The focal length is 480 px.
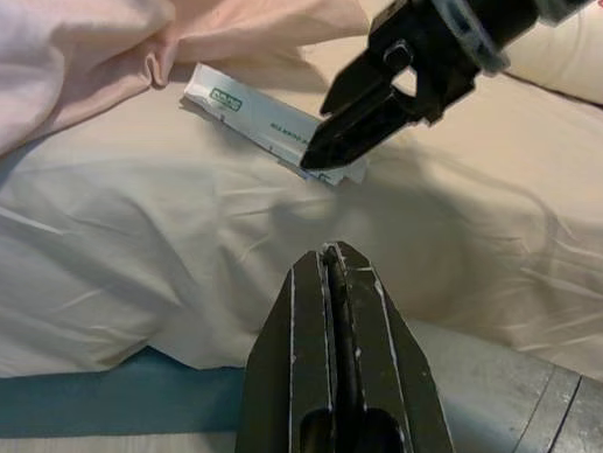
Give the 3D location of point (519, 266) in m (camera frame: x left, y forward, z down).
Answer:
(-0.185, 0.403, 0.033)

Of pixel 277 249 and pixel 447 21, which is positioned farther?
pixel 277 249

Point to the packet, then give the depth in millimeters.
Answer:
(252, 116), 360 millimeters

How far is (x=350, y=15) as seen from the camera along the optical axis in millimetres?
374

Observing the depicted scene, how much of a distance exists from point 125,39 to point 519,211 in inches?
13.13

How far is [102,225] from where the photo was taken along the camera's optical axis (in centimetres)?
32.6

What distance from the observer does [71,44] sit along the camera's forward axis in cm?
29.6

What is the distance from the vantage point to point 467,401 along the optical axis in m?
0.288

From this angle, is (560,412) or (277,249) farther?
(277,249)

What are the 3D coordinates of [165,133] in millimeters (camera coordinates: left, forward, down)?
(98, 339, -68)

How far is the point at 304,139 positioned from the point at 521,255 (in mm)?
204

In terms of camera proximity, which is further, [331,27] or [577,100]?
[577,100]

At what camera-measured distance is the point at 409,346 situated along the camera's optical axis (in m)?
0.077

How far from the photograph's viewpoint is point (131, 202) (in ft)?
1.057

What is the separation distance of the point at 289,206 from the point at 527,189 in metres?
0.209

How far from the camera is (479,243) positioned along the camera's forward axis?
39.0 cm

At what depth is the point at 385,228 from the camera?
14.69 inches

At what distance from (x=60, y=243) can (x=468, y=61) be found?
0.286m
